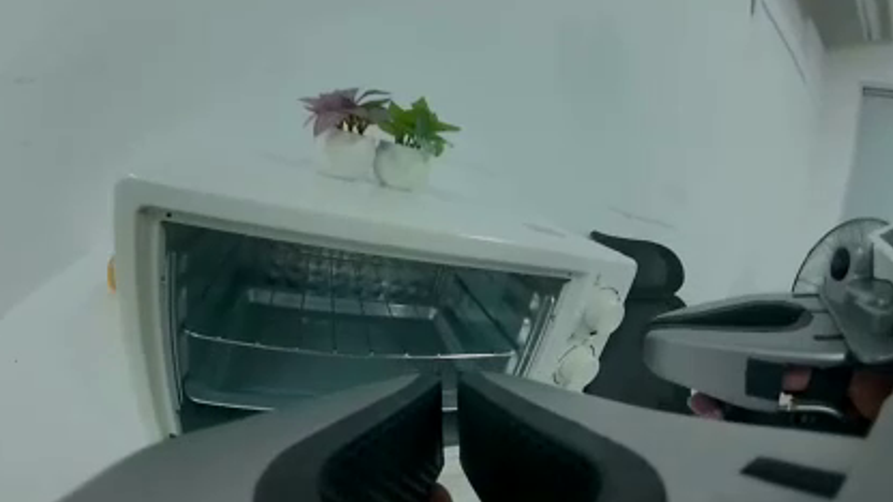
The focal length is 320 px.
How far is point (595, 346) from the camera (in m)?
0.306
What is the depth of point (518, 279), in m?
0.349
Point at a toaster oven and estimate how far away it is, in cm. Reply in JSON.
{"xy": [271, 284], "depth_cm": 43.0}
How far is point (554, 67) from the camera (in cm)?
66.8
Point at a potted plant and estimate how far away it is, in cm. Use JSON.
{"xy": [344, 114], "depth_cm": 26.5}
